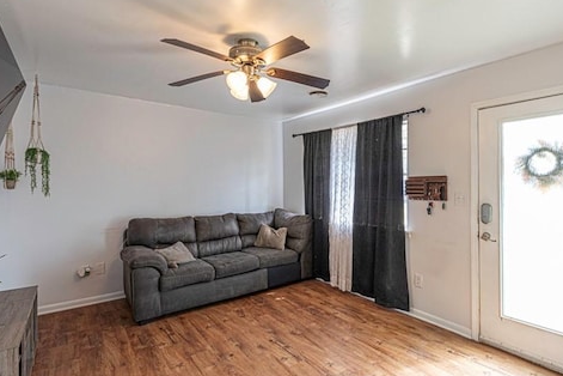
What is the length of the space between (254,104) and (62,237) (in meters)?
2.76

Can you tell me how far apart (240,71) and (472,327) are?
9.83ft

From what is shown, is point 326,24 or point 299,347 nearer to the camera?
point 326,24

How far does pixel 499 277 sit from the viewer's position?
2545mm

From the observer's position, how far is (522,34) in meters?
2.04

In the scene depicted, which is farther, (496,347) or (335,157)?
(335,157)

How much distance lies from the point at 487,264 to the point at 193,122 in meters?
4.03

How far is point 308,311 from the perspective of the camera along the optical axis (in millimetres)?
3510

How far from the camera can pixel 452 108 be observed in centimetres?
289

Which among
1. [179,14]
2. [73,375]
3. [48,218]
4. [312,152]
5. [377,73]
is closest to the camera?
[179,14]

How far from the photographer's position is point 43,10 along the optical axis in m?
2.04

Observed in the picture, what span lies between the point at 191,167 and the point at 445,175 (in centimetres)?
337

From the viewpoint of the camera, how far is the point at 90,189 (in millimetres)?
3963

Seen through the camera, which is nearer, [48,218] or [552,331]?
[552,331]

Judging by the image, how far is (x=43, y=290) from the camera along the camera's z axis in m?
3.71

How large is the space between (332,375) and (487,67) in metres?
2.88

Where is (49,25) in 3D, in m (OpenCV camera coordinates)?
(-1.54, -1.09, 2.24)

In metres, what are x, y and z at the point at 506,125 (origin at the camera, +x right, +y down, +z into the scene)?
(1.93, -0.54, 2.48)

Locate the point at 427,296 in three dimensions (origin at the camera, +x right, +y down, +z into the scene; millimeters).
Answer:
(1544, 1132, 3161)

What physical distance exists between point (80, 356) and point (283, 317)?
5.83 ft

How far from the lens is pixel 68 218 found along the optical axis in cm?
386

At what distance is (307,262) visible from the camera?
4577 millimetres

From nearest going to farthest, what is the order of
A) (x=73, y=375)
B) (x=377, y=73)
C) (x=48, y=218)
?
(x=73, y=375) → (x=377, y=73) → (x=48, y=218)
